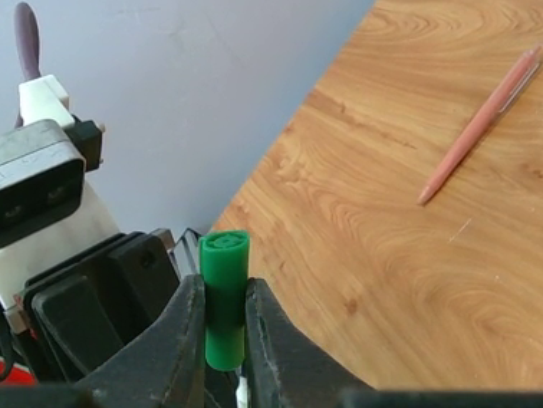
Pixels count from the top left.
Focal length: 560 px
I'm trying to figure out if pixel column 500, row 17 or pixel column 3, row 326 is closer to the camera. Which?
pixel column 3, row 326

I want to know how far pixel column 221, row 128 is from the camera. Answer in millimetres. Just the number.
787

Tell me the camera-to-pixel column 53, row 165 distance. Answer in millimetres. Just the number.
199

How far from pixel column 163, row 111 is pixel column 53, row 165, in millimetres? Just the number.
573

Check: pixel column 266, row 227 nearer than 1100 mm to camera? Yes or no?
yes

